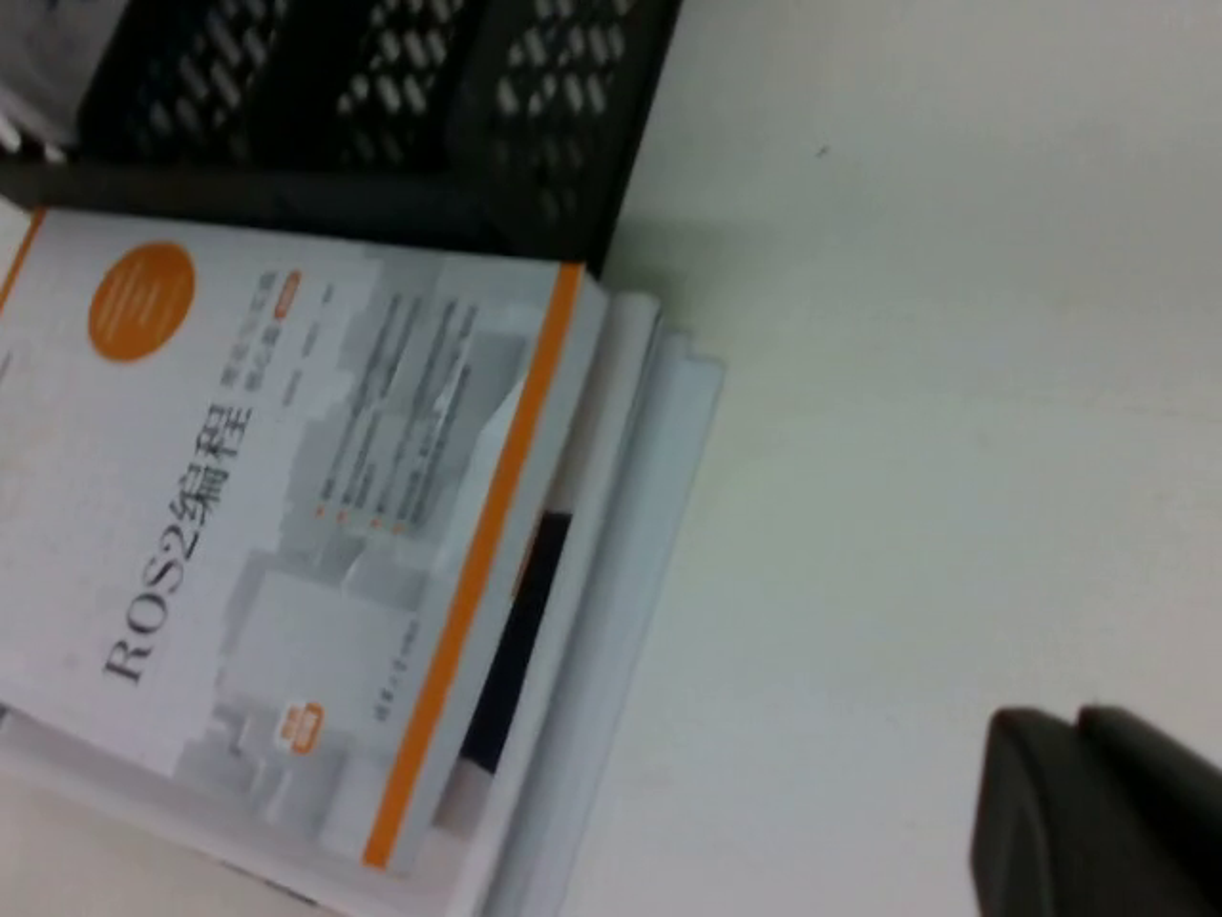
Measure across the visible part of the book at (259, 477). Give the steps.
Real span ≈ 19.2 cm
Edge pixels: (182, 788), (319, 239)
Apparent span = √((319 - 182)² + (788 - 239)²) = 566 px
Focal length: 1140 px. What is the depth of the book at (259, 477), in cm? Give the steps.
Distance = focal length · real span / apparent span = 1140 · 19.2 / 566 = 38.7 cm
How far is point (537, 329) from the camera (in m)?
0.359
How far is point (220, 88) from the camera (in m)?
0.523
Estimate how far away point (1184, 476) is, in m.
0.326
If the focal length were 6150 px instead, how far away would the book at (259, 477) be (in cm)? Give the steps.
Distance = focal length · real span / apparent span = 6150 · 19.2 / 566 = 208.6 cm
